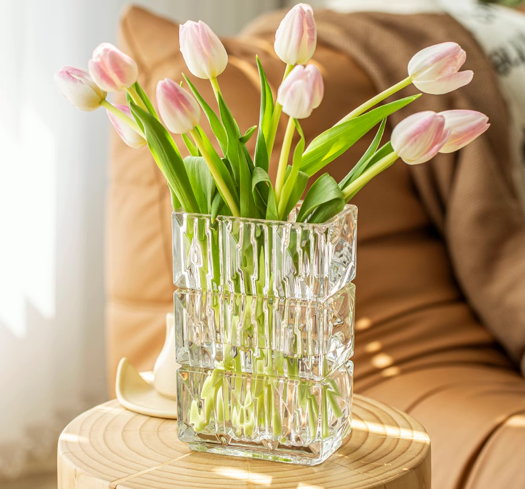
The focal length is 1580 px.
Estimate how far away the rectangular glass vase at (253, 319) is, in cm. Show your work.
Endpoints: (294, 210), (292, 462)
True size: about 24.5 cm
Size in the image = sqrt((294 - 292)^2 + (462 - 210)^2) = 252 px
Depth = focal length * true size / size in the image = 1580 * 24.5 / 252 = 153.6 cm
